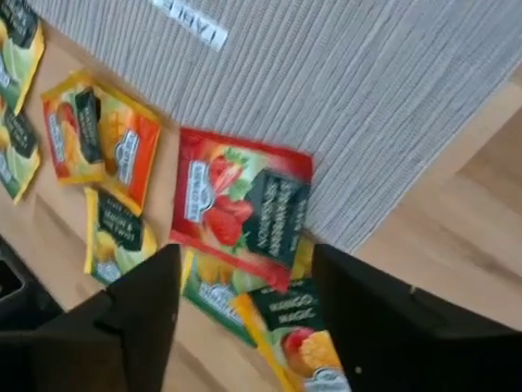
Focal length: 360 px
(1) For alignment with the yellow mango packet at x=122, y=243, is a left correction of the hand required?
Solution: Yes
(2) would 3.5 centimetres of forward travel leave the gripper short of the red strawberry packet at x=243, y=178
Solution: Yes
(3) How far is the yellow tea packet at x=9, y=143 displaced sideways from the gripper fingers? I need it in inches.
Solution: Something like 7.2 inches left.
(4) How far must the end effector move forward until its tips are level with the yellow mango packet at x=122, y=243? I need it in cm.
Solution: Around 11.9 centimetres forward.
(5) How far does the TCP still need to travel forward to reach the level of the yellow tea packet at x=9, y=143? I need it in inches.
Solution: About 7.4 inches.
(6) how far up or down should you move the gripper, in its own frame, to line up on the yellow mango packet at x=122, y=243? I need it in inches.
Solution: You'd move 2.3 inches down.
